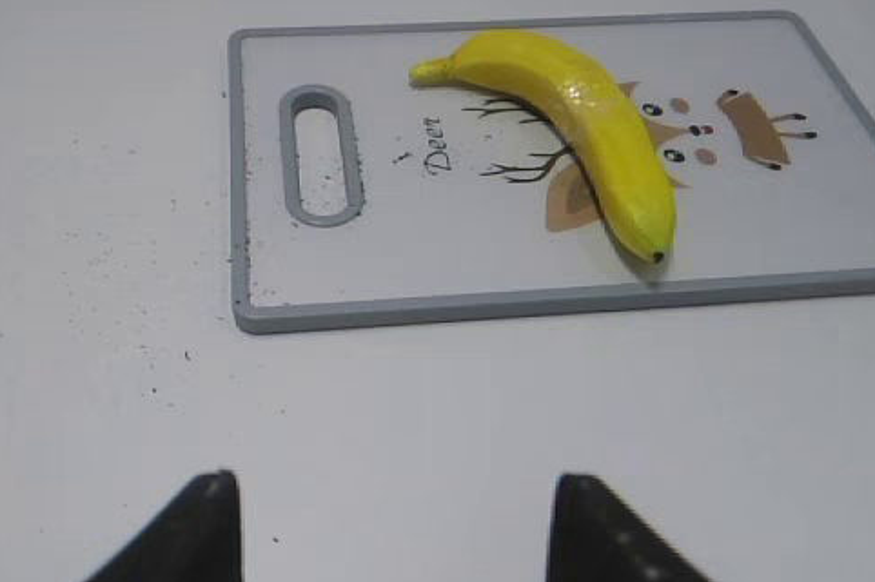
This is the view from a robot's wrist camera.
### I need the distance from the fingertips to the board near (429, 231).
33.3 centimetres

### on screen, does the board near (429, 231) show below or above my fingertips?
above

